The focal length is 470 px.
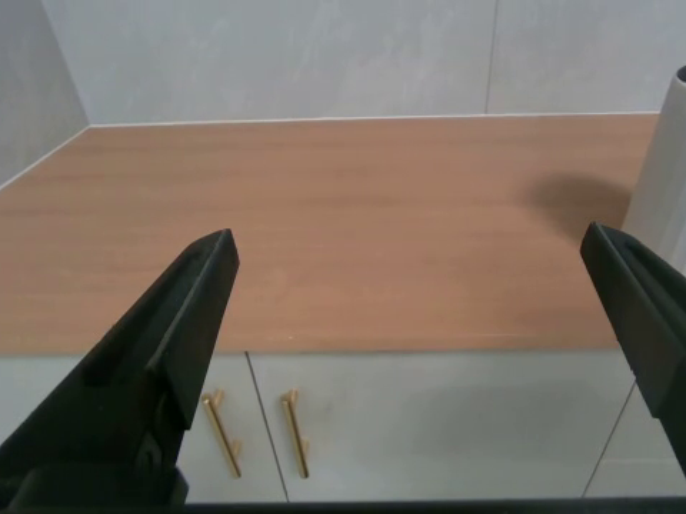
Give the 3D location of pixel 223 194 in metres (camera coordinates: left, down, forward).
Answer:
(0.165, -0.087, 0.666)

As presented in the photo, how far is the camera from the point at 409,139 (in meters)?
0.815

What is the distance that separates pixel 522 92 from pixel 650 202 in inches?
20.52

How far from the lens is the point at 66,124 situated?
0.868 metres

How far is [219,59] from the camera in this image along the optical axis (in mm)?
858

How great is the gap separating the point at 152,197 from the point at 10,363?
27.9 cm

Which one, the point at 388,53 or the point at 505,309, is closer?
the point at 505,309

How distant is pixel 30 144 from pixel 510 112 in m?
0.848

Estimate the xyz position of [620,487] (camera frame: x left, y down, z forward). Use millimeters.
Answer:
(-382, 318, 602)

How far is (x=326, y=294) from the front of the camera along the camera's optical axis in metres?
0.467

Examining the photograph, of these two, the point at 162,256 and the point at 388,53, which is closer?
the point at 162,256

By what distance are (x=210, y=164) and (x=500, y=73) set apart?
1.791 feet

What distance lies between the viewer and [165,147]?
32.77 inches

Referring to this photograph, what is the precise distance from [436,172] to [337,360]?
366 mm

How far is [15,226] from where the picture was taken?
62.7cm

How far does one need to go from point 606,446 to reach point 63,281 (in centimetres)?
65.3

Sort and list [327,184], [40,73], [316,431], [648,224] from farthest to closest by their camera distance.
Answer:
1. [40,73]
2. [327,184]
3. [316,431]
4. [648,224]

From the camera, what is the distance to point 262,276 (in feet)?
1.637

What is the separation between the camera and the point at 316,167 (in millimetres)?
726

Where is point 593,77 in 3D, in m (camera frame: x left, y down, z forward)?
(-0.472, -0.338, 0.839)

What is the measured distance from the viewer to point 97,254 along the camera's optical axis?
0.556 meters

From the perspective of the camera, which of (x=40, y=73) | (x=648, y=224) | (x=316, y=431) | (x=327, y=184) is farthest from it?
(x=40, y=73)

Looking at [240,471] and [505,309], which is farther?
[240,471]
